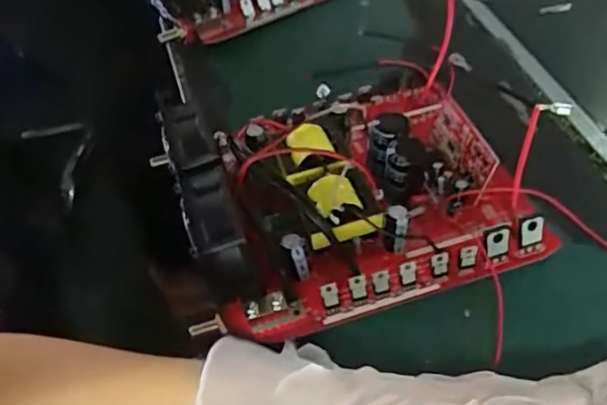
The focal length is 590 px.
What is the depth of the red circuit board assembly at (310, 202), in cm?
37.0
